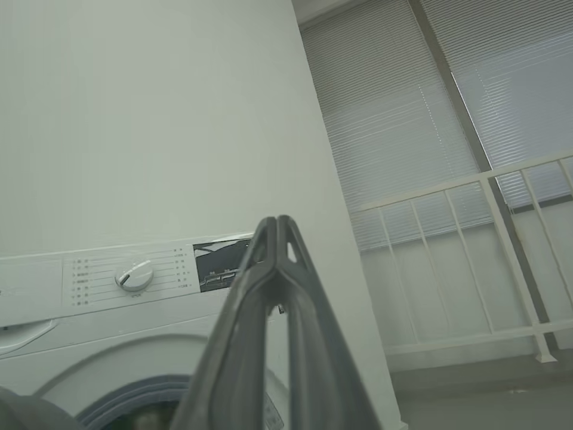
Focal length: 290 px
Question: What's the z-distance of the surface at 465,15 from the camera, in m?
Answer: Approximately 2.136 metres.

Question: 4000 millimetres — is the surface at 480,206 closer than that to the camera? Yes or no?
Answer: Yes.

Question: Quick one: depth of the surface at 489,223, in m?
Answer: Approximately 1.904 metres.

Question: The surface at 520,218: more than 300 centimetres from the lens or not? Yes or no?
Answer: No.

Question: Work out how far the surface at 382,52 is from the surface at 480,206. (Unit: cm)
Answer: Approximately 143.8 centimetres.

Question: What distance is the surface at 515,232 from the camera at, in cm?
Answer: Approximately 186.1 centimetres.

